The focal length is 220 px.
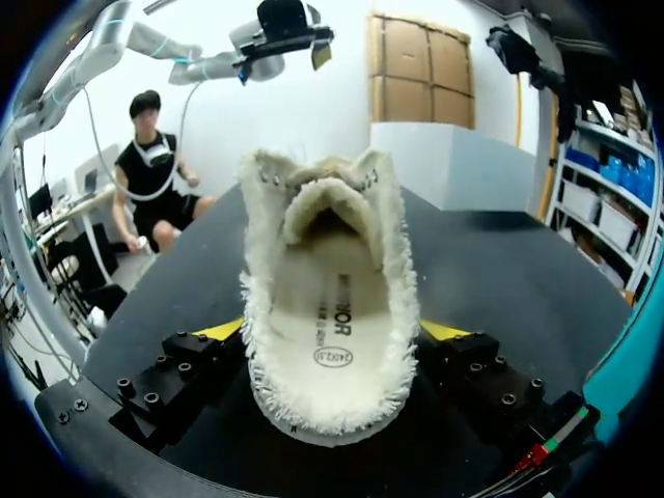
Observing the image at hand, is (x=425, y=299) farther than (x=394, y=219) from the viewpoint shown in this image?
Yes

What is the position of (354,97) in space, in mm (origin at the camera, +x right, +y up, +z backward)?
(144, 994, -1224)

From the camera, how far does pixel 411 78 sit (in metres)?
1.062

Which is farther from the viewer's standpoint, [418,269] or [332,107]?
[332,107]

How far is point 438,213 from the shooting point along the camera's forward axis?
316 mm

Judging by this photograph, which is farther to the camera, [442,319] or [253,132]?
[253,132]

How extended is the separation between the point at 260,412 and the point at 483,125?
6.746 feet

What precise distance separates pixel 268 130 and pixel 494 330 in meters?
1.559

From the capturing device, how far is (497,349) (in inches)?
2.42

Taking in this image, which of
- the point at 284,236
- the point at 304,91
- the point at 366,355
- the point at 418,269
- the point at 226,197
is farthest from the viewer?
the point at 304,91

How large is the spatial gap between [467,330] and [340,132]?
1475 mm

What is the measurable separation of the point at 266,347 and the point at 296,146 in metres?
1.506

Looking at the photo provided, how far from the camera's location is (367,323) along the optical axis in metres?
0.101

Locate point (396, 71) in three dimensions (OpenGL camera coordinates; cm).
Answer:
(41.2, 112.5, -104.0)

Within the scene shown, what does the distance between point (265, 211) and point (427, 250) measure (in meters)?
0.174

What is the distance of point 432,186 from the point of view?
34.6 centimetres

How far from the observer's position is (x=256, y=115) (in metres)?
1.243

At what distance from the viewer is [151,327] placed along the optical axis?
0.374ft

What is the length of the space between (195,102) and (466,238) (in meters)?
1.791

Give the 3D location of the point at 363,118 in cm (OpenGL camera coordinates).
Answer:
(20.9, 85.8, -130.2)

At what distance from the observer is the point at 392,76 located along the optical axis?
1057 mm

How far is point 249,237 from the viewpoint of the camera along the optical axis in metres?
0.096

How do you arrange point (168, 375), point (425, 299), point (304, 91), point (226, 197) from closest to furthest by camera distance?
point (168, 375) → point (425, 299) → point (226, 197) → point (304, 91)
